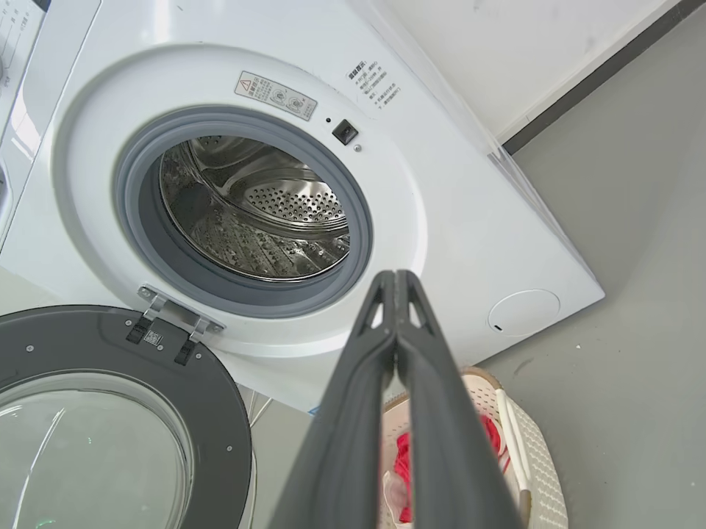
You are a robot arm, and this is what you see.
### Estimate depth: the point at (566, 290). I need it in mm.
About 535 mm

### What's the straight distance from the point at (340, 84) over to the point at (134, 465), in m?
About 0.568 m

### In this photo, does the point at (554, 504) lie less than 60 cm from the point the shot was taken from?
Yes

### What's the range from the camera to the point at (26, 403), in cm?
About 48.0 cm

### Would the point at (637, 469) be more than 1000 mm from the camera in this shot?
No

